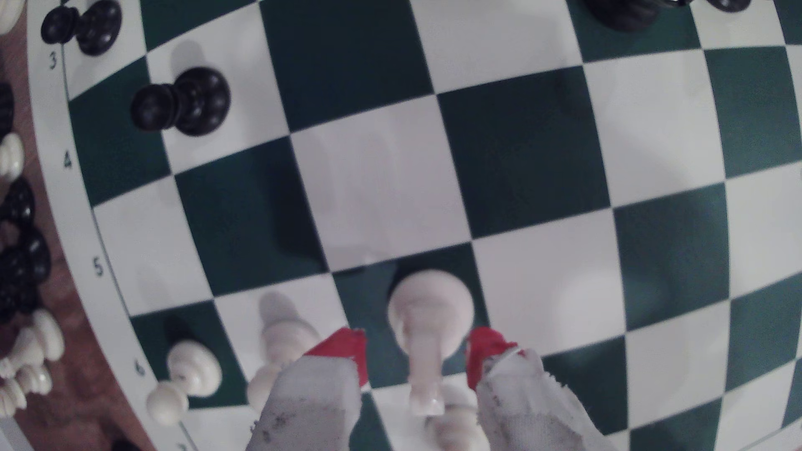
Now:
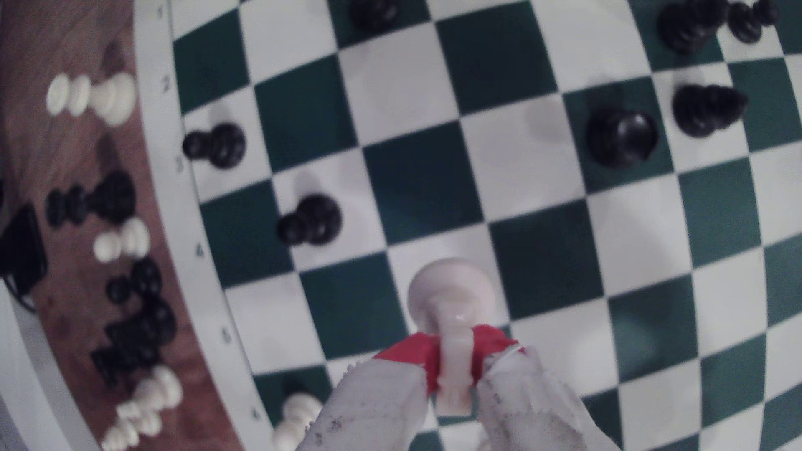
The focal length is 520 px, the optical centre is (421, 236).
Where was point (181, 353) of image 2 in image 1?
[57, 293]
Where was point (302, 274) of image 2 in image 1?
[178, 177]
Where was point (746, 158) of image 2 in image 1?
[782, 48]
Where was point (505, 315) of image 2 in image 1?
[465, 232]
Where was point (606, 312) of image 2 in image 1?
[611, 230]
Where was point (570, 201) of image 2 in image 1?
[561, 68]
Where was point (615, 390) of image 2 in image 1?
[622, 339]
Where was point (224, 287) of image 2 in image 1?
[93, 204]
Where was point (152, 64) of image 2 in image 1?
out of view
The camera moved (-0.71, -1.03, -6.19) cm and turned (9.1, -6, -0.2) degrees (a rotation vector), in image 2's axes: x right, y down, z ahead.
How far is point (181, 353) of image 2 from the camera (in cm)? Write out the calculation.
Match in image 1: (57, 293)
Lens distortion: too large to triangulate
Depth by eye: about 21.6 cm
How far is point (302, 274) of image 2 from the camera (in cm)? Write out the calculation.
Match in image 1: (178, 177)
Lens distortion: too large to triangulate
Depth by eye: about 19.9 cm
